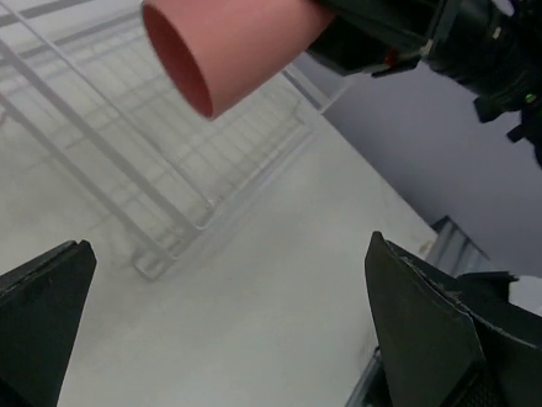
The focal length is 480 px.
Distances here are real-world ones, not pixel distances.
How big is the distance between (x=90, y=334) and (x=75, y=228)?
0.344ft

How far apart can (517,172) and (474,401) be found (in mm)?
727

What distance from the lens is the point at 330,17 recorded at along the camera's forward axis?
0.965ft

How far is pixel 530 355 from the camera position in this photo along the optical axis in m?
0.072

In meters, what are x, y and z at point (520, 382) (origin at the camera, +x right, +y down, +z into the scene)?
(0.038, 0.027, 0.074)

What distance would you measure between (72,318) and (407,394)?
0.303 feet

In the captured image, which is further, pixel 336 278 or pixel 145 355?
pixel 336 278

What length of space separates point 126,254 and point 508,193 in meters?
0.583

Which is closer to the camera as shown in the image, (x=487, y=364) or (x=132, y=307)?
(x=487, y=364)

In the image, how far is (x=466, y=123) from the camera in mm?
736

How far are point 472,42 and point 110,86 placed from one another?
16.43 inches

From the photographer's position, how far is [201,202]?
557mm

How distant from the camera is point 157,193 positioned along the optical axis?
1.304 ft

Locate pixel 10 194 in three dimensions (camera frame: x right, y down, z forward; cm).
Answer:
(-24.4, -0.9, 43.6)

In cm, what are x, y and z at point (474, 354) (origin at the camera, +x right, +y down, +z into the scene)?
(3.6, 2.6, 8.6)

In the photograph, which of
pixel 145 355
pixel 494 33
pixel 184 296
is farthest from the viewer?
pixel 184 296

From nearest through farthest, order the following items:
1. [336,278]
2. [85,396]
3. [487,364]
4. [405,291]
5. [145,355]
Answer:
[487,364], [405,291], [85,396], [145,355], [336,278]

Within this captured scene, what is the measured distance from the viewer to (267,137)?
68.7 cm

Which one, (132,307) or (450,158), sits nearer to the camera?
(132,307)

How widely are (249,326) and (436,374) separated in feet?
1.368

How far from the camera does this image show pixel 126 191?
1.668ft

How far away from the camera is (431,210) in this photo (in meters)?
0.829

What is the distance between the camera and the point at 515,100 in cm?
35.6
